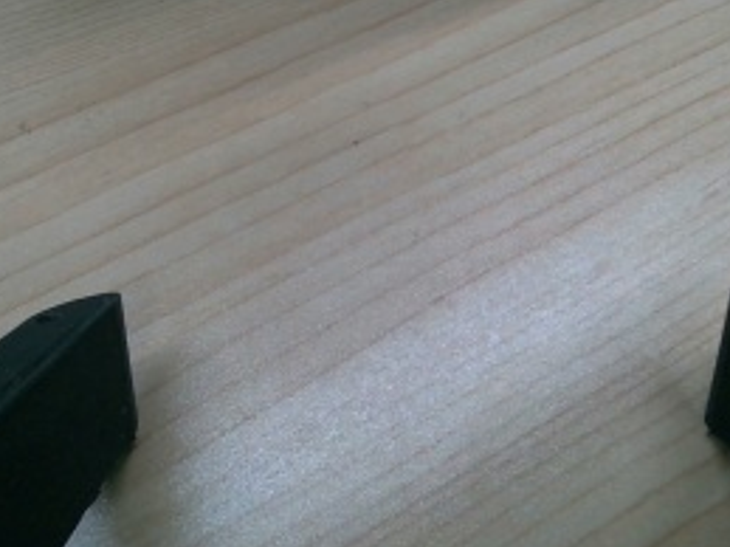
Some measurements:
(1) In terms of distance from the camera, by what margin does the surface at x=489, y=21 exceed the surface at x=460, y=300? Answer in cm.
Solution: 3.4 centimetres
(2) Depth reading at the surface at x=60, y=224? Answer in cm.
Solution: 12.7 centimetres
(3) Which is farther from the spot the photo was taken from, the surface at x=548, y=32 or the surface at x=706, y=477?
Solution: The surface at x=548, y=32
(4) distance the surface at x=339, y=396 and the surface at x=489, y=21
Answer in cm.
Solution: 10.3 centimetres
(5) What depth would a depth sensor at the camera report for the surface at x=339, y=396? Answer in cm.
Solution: 11.1 centimetres
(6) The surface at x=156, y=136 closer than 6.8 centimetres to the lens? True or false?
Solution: False
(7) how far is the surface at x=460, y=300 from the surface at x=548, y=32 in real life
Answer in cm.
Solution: 7.8 centimetres
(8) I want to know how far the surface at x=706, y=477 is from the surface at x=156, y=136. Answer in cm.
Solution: 13.0 centimetres
